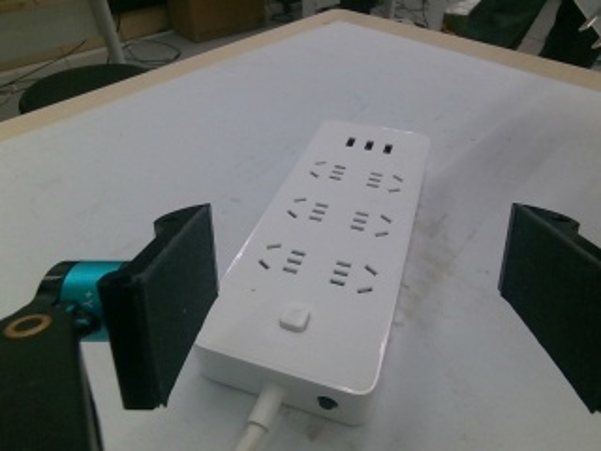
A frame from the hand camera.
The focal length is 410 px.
**Question:** Is it the case that the point at (235, 51) is closer to the camera than the point at (271, 252)? Return JSON.
**Answer:** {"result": false}

**Question:** Seen from the camera, which is farther off, the point at (100, 175) or the point at (261, 416)? Return JSON.
**Answer:** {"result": "point at (100, 175)"}

**Question:** Which is closest to the camera between the power strip at (339, 254) and the point at (453, 27)? Return JSON.
**Answer:** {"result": "power strip at (339, 254)"}

**Question:** Say the depth of the point at (387, 81). (Unit: mm) Return JSON.
**Answer:** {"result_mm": 452}

